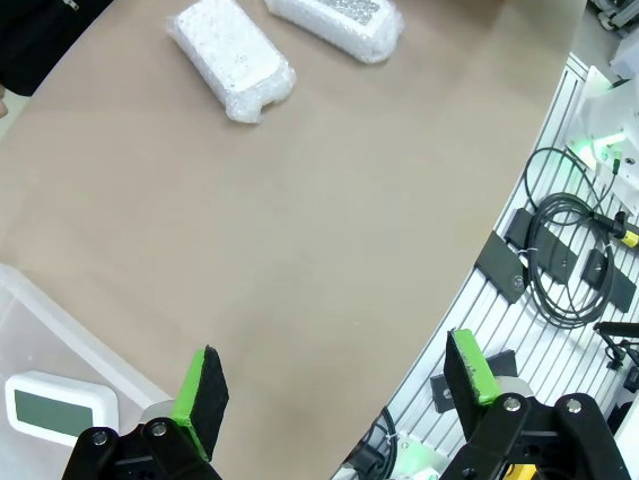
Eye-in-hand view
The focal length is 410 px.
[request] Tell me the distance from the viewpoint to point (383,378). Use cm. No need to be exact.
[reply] From the viewpoint of this photo, point (383,378) is 45 centimeters away.
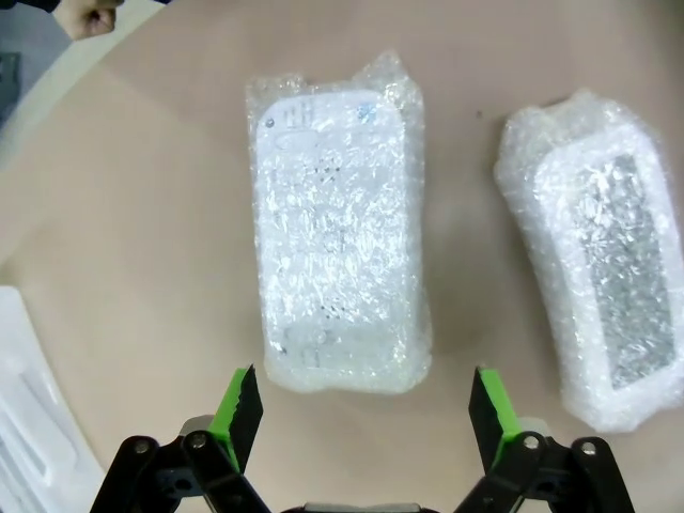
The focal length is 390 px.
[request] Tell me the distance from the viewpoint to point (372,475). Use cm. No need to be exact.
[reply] From the viewpoint of this photo, point (372,475) is 25 centimeters away.
